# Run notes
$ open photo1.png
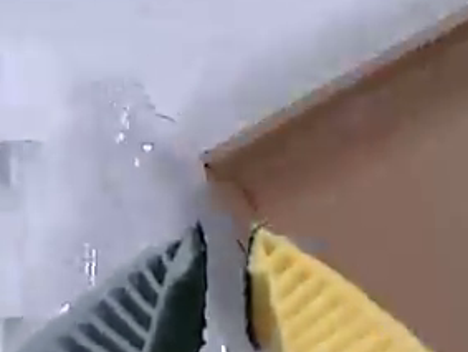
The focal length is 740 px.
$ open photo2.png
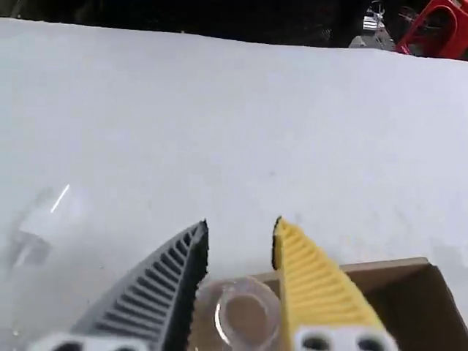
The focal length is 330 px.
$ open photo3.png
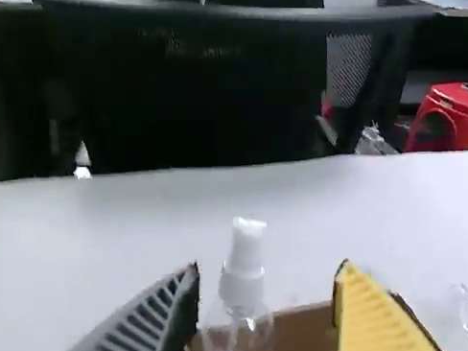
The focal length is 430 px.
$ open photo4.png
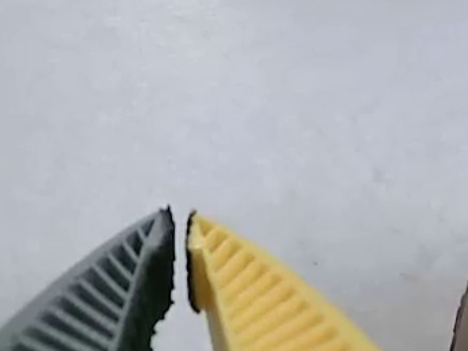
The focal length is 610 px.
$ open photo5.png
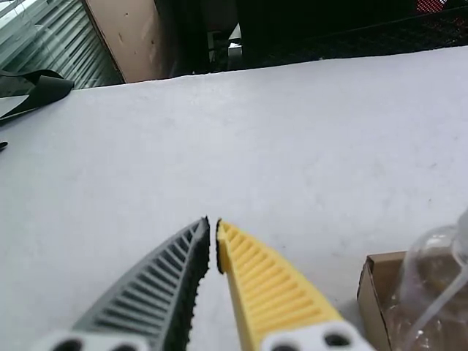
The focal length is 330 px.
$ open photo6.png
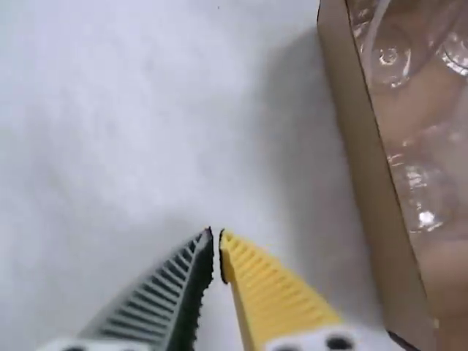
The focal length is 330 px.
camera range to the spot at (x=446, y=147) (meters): 0.172
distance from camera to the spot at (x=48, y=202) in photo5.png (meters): 0.354
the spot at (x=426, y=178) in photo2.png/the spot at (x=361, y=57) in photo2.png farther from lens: spot at (x=361, y=57) in photo2.png
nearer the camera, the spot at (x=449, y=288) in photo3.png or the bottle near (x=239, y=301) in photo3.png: bottle near (x=239, y=301) in photo3.png
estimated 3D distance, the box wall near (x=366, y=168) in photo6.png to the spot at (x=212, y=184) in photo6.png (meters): 0.082
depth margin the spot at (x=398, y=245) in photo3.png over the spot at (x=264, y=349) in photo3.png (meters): 0.171
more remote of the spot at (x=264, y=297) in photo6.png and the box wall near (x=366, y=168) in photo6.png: box wall near (x=366, y=168) in photo6.png
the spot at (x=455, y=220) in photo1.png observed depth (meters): 0.286
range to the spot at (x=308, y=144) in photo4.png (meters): 0.289
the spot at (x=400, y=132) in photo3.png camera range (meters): 1.631
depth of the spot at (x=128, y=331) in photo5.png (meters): 0.082
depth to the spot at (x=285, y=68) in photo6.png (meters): 0.195
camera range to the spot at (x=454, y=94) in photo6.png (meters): 0.172
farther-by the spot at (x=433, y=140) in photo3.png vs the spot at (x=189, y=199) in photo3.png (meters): 1.046
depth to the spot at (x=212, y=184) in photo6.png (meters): 0.188
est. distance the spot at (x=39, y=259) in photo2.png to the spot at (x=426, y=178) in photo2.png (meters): 0.301
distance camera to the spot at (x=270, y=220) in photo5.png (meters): 0.280
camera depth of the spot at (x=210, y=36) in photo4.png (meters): 0.357
